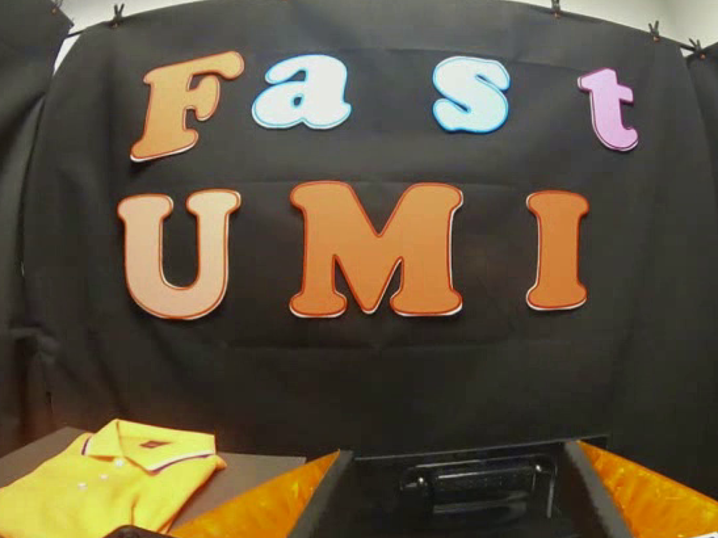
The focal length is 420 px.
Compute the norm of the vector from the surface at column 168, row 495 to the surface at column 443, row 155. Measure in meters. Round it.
0.91
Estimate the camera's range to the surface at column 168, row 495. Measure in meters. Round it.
0.37
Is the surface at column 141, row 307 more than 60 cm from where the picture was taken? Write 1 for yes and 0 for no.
1
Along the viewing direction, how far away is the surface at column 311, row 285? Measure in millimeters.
917
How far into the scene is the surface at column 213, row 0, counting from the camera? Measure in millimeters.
962
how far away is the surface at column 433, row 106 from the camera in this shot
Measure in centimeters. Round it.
94
